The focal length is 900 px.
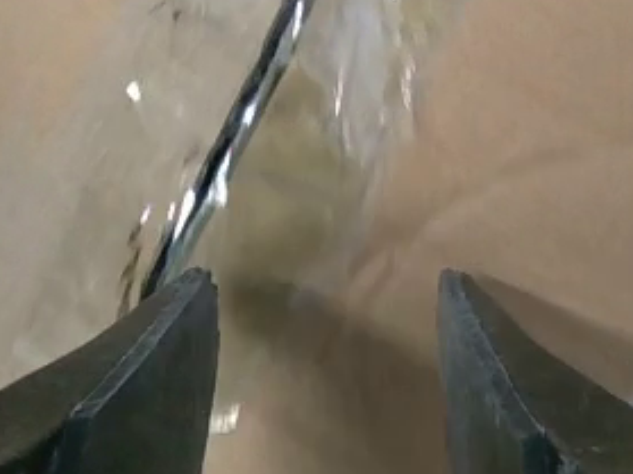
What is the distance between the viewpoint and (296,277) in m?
0.159

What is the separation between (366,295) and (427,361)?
1.5cm

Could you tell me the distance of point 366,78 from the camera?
0.150 m

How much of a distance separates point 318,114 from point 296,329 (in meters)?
0.039

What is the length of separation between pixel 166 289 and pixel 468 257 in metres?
0.050

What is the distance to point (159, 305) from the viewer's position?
13.0 cm

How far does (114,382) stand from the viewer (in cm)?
9.9

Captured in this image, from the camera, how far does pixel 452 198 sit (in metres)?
0.149

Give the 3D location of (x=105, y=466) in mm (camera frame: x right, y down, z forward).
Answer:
(-21, 22, 90)

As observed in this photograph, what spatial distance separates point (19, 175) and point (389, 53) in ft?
0.248

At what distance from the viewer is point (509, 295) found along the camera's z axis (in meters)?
0.148

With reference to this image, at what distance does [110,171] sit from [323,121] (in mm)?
42

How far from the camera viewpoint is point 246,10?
0.507 feet

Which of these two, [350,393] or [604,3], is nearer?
[604,3]

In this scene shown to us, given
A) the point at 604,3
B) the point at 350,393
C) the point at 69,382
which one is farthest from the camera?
the point at 350,393

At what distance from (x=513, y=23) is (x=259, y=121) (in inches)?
1.84

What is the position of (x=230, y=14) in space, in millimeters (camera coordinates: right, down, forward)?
(-15, -39, 156)

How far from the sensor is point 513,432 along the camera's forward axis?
0.272 feet

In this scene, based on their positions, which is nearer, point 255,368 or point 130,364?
point 130,364

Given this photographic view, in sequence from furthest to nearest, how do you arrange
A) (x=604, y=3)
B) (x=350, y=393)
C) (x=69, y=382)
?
(x=350, y=393) > (x=604, y=3) > (x=69, y=382)

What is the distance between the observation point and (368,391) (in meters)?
0.159

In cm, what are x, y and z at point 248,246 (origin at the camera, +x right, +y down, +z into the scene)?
(-1.2, 0.1, 16.1)
